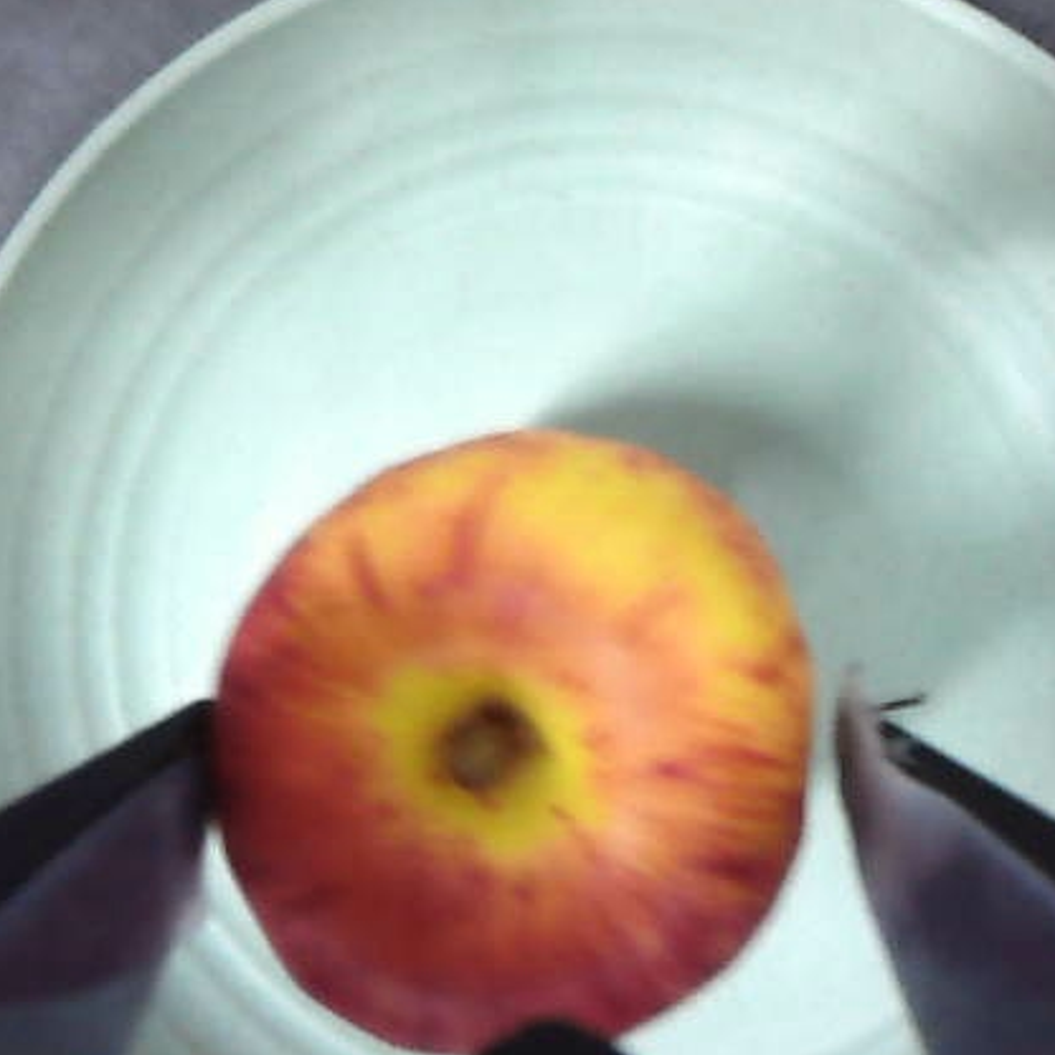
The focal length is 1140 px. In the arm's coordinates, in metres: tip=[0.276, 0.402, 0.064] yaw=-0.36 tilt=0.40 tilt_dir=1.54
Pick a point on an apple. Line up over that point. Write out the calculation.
Apple: at (516, 744)
Where the gripper would land: (533, 731)
Error right in the image: about 0.001 m
Error up in the image: about 0.003 m
Image right, in the arm's axes = (cos(yaw), sin(yaw)) = (cos(-0.36), sin(-0.36)) = (0.936, -0.352)
Image up, in the arm's axes = (-sin(yaw), cos(yaw)) = (0.352, 0.936)
Move = error right * image right + error up * image up = 0.001 * (0.936, -0.352) + 0.003 * (0.352, 0.936) = (0.002, 0.002) m
New position = tip + move = (0.276, 0.402) + (0.002, 0.002) = (0.278, 0.404) m
Length of the move = sqrt(0.002^2 + 0.002^2) = 0.003 m
Lined up before moving (within 0.02 m)? 0.003 < 0.02, so yes
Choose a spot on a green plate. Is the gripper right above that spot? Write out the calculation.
Green plate: at (465, 211)
Where the gripper would land: (533, 731)
Error right in the image: about -0.017 m
Error up in the image: about 0.074 m
Image right, in the arm's axes = (cos(yaw), sin(yaw)) = (cos(-0.36), sin(-0.36)) = (0.936, -0.352)
Image up, in the arm's axes = (-sin(yaw), cos(yaw)) = (0.352, 0.936)
Move = error right * image right + error up * image up = -0.017 * (0.936, -0.352) + 0.074 * (0.352, 0.936) = (0.010, 0.075) m
New position = tip + move = (0.276, 0.402) + (0.010, 0.075) = (0.286, 0.477) m
Length of the move = sqrt(0.010^2 + 0.075^2) = 0.076 m
Lined up (within 0.02 m)? 0.076 >= 0.02, so no
